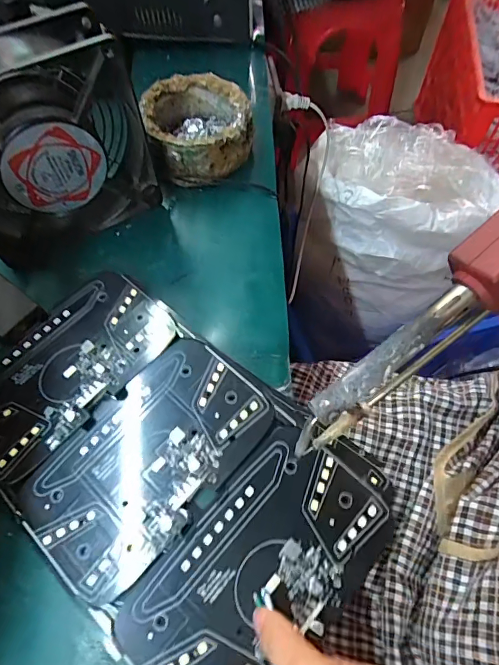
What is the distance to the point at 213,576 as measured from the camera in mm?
200

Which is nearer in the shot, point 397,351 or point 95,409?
point 397,351

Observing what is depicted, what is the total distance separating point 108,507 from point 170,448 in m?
0.042

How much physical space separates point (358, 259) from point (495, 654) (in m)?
0.562

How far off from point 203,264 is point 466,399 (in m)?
0.240

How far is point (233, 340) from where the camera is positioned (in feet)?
0.879

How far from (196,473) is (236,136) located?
0.769ft

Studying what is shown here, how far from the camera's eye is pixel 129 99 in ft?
0.808

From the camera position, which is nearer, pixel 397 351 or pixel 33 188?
pixel 397 351

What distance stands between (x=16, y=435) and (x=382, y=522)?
201 mm

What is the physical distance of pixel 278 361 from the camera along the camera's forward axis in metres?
0.260

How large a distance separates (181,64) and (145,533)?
419 millimetres

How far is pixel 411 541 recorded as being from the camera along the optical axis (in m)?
0.297

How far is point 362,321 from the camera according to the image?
0.850 metres

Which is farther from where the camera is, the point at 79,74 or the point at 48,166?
the point at 48,166

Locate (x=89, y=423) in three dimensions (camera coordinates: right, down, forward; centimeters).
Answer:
(-9.0, 5.1, 23.5)

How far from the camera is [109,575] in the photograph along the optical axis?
201 millimetres

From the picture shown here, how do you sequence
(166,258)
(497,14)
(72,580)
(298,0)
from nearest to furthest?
1. (72,580)
2. (166,258)
3. (298,0)
4. (497,14)

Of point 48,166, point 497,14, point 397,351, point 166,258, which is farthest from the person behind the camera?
point 497,14

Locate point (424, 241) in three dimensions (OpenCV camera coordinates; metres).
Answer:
(0.282, -0.146, 0.677)

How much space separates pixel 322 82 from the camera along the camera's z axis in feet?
4.302

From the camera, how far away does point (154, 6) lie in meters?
0.381

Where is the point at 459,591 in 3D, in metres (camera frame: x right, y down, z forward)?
(0.133, 0.164, 0.267)
